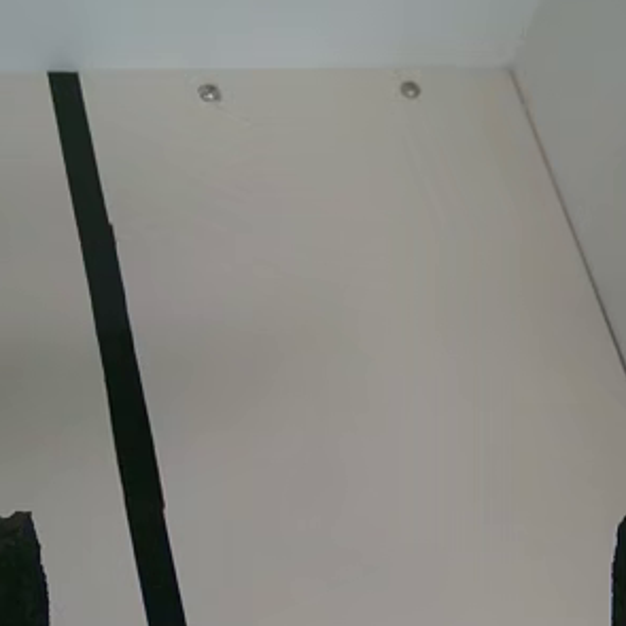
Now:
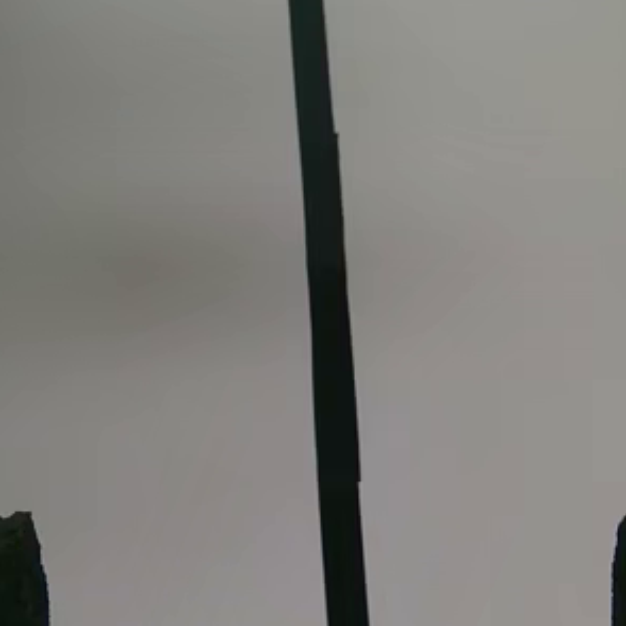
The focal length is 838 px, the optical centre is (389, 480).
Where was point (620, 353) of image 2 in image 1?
[374, 380]
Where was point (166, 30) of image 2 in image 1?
out of view
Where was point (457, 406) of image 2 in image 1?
[242, 438]
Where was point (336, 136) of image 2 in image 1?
[110, 227]
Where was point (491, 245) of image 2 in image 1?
[255, 304]
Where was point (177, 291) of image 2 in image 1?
out of view
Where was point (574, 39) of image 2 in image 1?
[304, 138]
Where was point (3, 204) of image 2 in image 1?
out of view
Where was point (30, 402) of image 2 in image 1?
out of view
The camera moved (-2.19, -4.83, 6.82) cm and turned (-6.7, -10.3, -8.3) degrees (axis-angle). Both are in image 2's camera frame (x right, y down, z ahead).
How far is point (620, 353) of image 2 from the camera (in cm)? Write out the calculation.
Same point in image 1: (374, 380)
Lens distortion: small
Corrected for the turn = (374, 380) rotated by (6.7, 10.3, 8.3) degrees = (549, 287)
Shift in x = 549 - 620 = -71 px
Pixels from centre = 549 - 389 = 160 px
Depth = (focal length * move right - pixels from centre * move ahead) / shift = (838 * (-2.19) - 160 * 6.82) / (-71) = (-1835.22 - 1091.2) / (-71) = -2926.42 / (-71) = 41.2 cm
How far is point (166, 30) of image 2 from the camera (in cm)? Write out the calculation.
Same point in image 1: out of view, so can't triangulate
Depth ~ 41.8 cm
